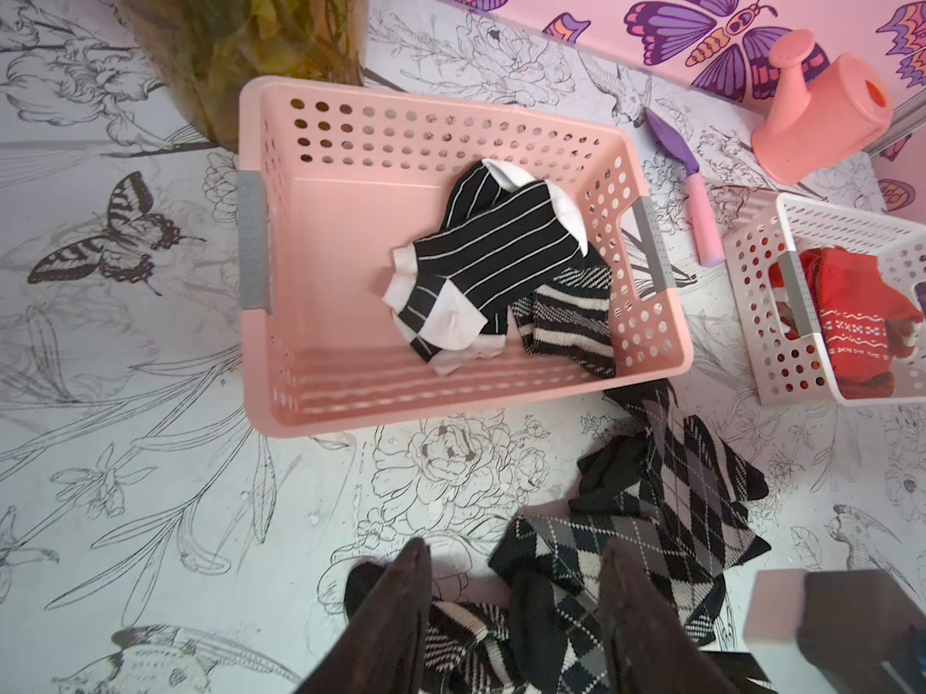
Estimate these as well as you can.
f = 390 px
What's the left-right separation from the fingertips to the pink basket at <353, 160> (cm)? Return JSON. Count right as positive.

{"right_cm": -13.0}

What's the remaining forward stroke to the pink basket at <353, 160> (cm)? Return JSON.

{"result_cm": 27.4}

